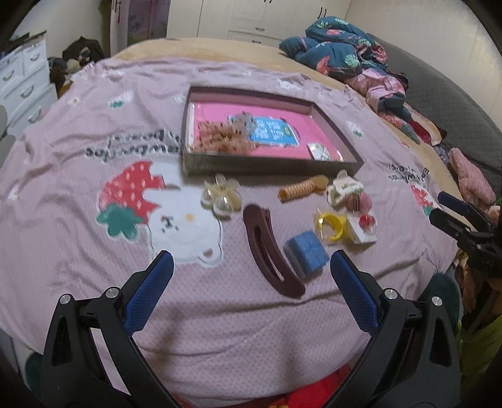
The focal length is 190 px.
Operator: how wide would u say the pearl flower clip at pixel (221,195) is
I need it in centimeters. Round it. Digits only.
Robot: 5
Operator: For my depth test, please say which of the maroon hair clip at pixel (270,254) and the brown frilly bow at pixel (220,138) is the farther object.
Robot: brown frilly bow
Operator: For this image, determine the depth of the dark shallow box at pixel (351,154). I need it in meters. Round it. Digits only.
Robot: 0.33
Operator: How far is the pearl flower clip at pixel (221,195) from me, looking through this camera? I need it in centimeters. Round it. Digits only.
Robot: 21
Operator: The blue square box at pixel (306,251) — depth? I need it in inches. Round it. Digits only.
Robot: 7
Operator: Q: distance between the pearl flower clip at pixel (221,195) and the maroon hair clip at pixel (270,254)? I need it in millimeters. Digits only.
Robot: 82
